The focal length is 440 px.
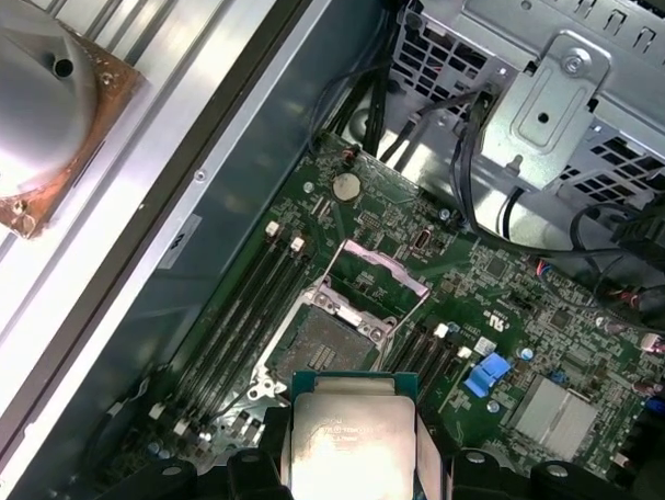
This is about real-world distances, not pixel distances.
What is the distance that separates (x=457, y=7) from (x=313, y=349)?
23.2 centimetres

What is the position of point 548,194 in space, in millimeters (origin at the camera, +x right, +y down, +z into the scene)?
(165, -42, 332)

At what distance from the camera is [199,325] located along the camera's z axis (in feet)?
1.016

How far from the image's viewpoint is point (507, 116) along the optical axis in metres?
0.238

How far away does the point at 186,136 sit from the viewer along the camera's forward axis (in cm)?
16.7

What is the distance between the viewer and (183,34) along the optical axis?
13.80 inches

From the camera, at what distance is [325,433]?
0.491 ft

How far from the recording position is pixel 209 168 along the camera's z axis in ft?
0.548

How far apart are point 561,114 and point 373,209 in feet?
0.435

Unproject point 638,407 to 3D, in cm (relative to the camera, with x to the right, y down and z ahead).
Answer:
(21.7, 11.2, 30.7)

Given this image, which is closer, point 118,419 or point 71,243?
point 118,419

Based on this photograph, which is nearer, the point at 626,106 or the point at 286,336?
the point at 626,106

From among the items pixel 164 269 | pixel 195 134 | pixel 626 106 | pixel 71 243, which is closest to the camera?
pixel 195 134

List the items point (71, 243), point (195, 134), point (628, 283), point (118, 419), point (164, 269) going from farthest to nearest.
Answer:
point (71, 243)
point (628, 283)
point (118, 419)
point (164, 269)
point (195, 134)

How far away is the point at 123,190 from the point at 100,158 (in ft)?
0.106

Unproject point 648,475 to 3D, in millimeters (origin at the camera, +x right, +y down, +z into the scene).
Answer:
(203, 145, 278)

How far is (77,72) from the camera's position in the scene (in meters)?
0.315

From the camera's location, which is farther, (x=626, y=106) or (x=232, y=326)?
(x=232, y=326)

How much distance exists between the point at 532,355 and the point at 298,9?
0.269m

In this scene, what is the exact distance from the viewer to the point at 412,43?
0.913ft

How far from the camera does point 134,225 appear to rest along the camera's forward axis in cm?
16.4

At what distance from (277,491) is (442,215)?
0.831ft

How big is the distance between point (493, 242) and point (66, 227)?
1.066 feet
